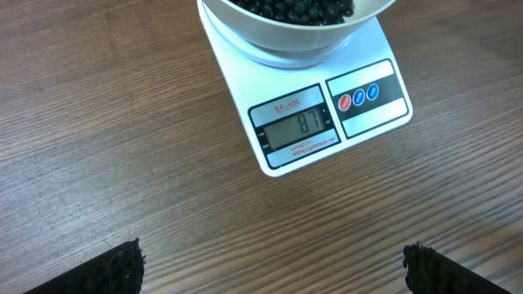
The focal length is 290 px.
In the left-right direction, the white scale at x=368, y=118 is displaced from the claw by 0.078 metres to the right.
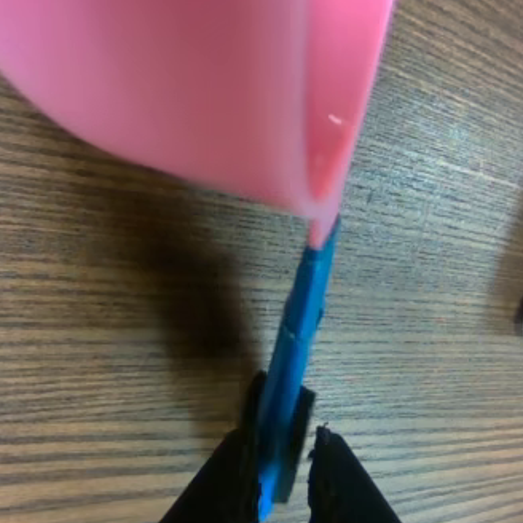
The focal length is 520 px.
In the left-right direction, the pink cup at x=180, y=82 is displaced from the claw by 0.016 metres to the left.
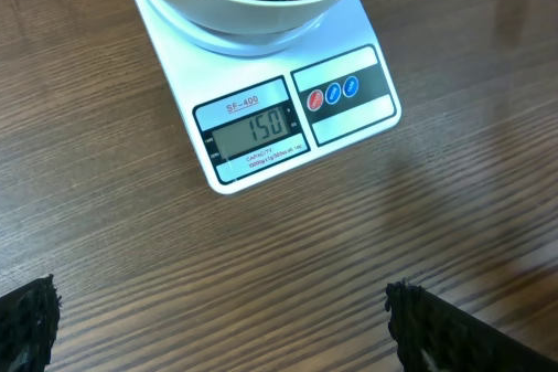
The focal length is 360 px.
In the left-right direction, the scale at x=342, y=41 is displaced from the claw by 0.078 metres to the right.
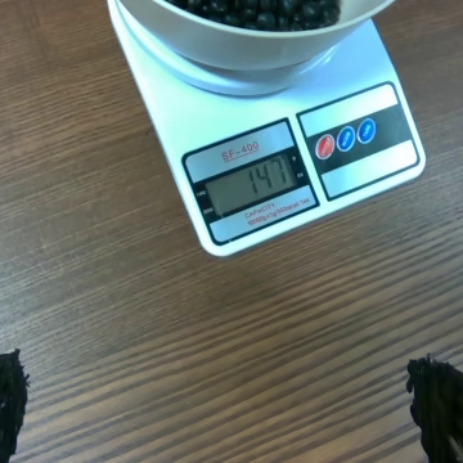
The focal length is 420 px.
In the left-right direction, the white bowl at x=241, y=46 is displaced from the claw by 0.006 metres to the right.
